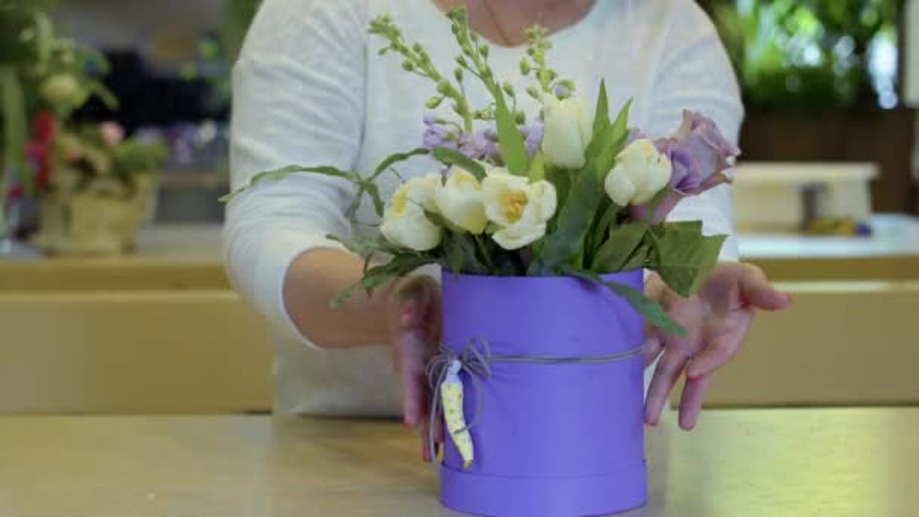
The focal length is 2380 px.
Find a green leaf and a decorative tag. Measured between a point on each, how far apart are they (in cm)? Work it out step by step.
Green leaf: pixel (581, 207), depth ≈ 183.4 cm
Decorative tag: pixel (457, 413), depth ≈ 190.1 cm
Difference across the image ≈ 18.9 cm
Depth difference = 190.1 - 183.4 = 6.7 cm
Straight-line distance = √(difference across the image² + depth difference²) = √(18.9² + 6.7²) = 20.1 cm
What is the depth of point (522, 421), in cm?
188.8
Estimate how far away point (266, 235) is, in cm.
226.6
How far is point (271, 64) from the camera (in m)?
2.407
